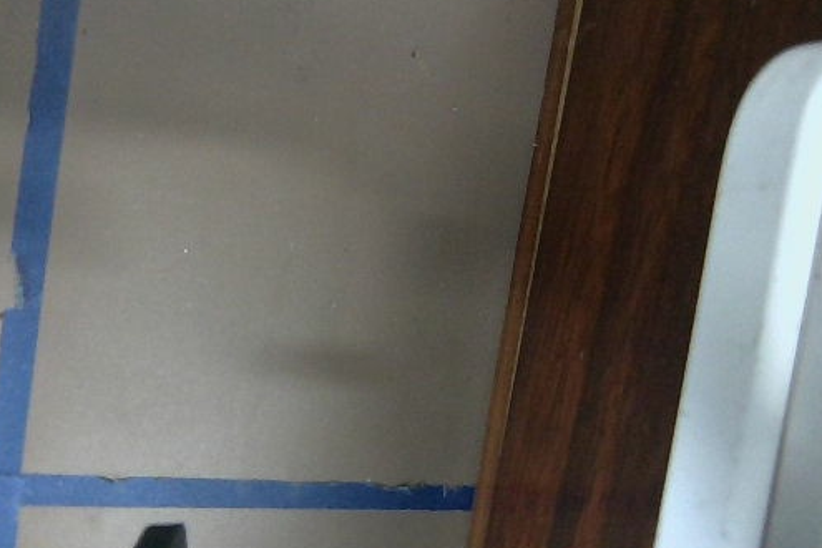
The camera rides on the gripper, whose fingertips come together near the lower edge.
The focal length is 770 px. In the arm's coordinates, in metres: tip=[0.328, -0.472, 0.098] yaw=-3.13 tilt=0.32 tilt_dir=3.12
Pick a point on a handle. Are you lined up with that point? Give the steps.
Handle: pixel (731, 356)
Spot straight below the gripper: (300, 399)
Error right in the image ≈ 0.030 m
Error up in the image ≈ 0.048 m
Image right, in the arm's axes = (cos(yaw), sin(yaw)) = (cos(-3.13), sin(-3.13)) = (-1.000, -0.012)
Image up, in the arm's axes = (-sin(yaw), cos(yaw)) = (0.012, -1.000)
Move = error right × image right + error up × image up = 0.030 × (-1.000, -0.012) + 0.048 × (0.012, -1.000) = (-0.029, -0.048) m
New position = tip + move = (0.328, -0.472) + (-0.029, -0.048) = (0.299, -0.520) m
Length of the move = √((-0.029)² + (-0.048)²) = 0.056 m
Lined up (within 0.02 m)? 0.056 ≥ 0.02, so no
